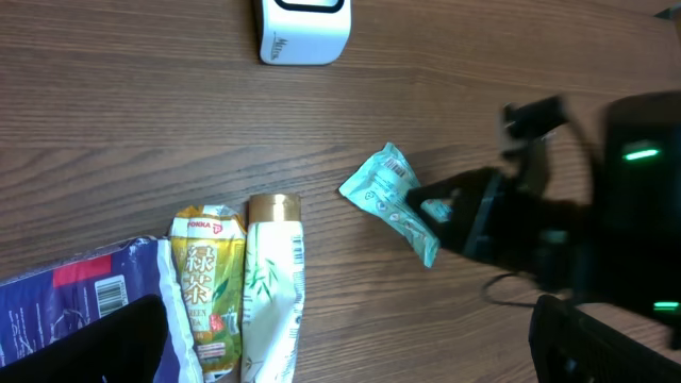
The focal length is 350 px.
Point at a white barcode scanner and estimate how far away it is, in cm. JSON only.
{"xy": [303, 26], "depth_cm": 32.8}
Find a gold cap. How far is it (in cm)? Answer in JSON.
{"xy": [272, 207], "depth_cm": 30.4}
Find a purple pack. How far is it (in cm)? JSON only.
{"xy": [60, 297], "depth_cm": 21.5}
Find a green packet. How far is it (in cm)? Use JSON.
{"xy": [377, 186], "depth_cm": 37.9}
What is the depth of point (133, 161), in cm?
31.1
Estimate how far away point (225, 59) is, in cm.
35.6
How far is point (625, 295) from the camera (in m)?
0.19
